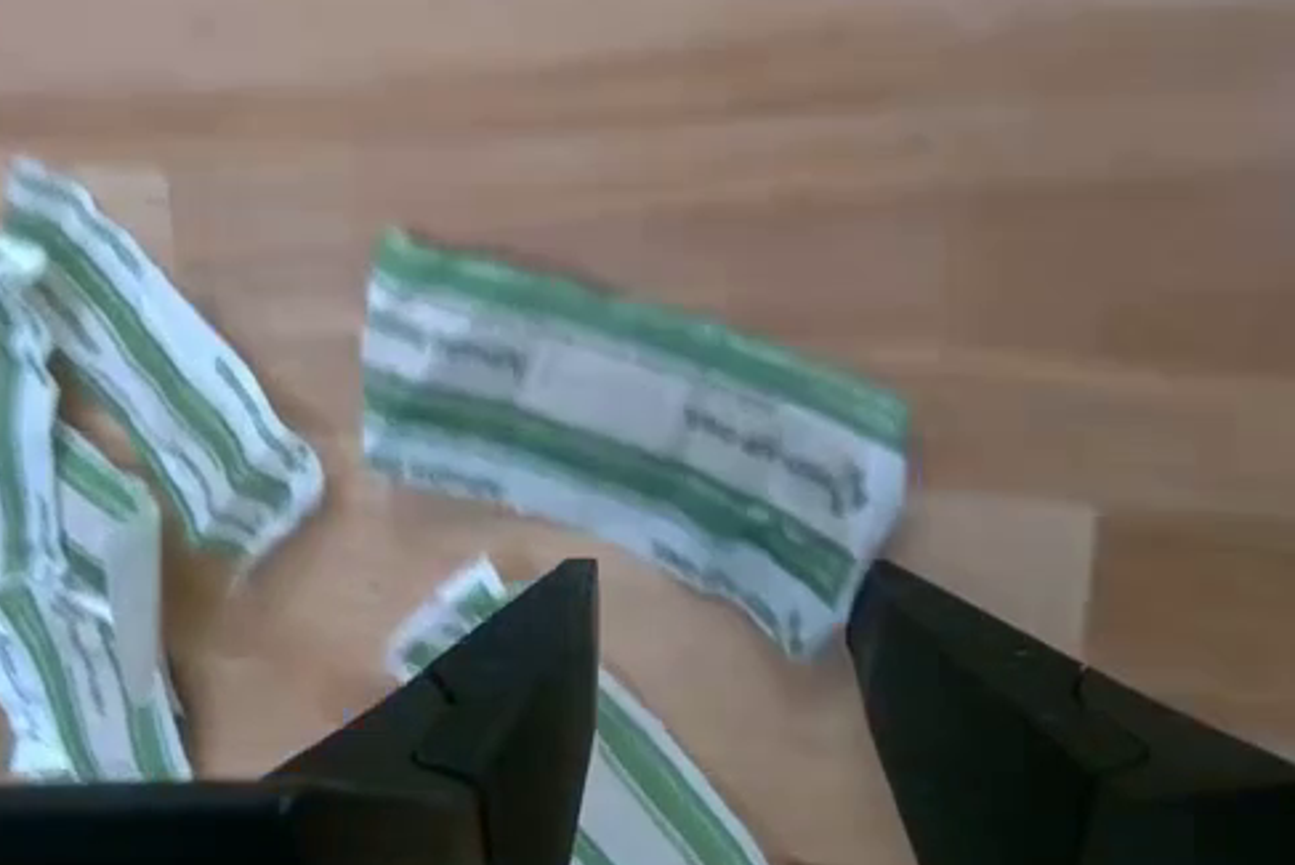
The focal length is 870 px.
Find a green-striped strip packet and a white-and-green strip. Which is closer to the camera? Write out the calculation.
Green-striped strip packet: at (573, 403), depth ≈ 11.5 cm
White-and-green strip: at (235, 469), depth ≈ 13.9 cm
Depths: 11.5 < 13.9
Answer: green-striped strip packet
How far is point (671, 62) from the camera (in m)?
0.10
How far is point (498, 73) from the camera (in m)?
0.11
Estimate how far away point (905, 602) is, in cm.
8.9
